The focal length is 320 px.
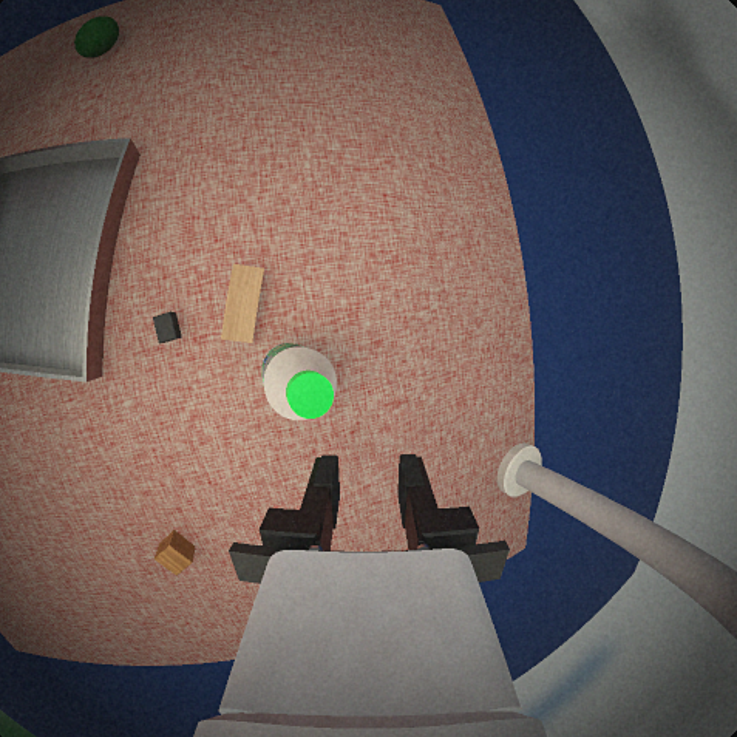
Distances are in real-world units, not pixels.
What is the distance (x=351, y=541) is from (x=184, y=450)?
243 millimetres

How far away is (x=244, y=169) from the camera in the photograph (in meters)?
0.290

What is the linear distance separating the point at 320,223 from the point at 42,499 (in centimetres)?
50.0

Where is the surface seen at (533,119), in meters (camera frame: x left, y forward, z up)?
(-0.992, 1.343, 1.487)

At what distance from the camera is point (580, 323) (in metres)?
1.584

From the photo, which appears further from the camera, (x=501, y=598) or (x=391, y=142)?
(x=501, y=598)

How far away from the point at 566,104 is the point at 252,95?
8.263ft

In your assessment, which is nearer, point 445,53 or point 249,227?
point 249,227

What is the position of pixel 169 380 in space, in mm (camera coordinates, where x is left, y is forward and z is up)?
(208, 292, -13)

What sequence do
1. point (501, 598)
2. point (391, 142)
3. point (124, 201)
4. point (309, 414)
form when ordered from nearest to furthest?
point (309, 414) → point (124, 201) → point (391, 142) → point (501, 598)

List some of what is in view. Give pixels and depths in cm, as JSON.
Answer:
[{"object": "bottle", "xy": [305, 387], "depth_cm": 20.0}, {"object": "tray", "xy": [40, 260], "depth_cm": 21.3}, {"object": "block", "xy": [241, 303], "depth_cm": 29.5}]

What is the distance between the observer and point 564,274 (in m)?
1.497

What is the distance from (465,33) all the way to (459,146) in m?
1.934

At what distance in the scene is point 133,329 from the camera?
0.272 metres

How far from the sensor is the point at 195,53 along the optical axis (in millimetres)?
232

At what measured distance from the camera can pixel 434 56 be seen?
1.129 feet

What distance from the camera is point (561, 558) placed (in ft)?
6.273

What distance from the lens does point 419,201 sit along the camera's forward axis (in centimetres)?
36.5
